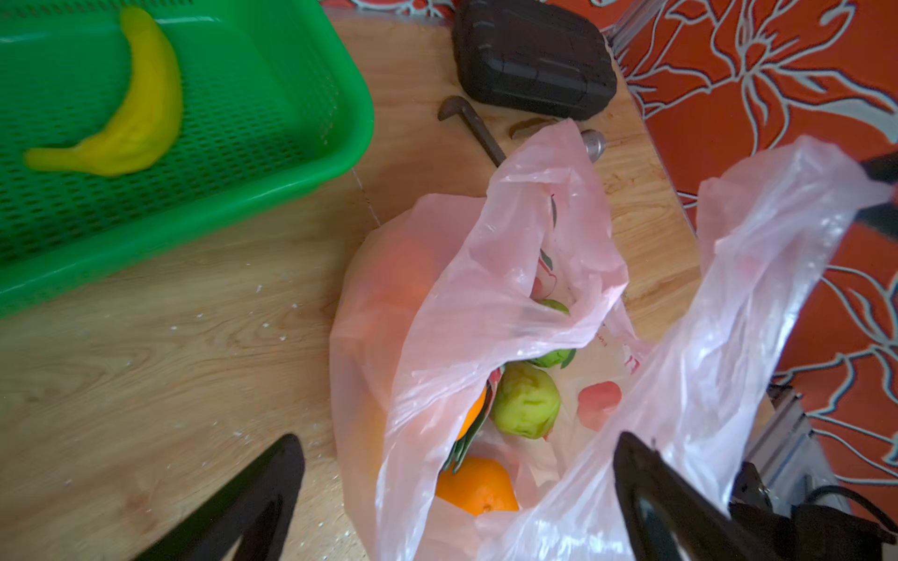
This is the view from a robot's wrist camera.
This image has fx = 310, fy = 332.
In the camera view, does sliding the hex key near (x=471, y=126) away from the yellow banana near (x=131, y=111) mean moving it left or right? right
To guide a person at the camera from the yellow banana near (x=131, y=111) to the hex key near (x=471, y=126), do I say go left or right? right
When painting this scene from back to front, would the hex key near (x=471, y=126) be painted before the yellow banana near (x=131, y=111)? yes
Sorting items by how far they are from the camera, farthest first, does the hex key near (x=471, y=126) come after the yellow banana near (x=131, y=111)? no
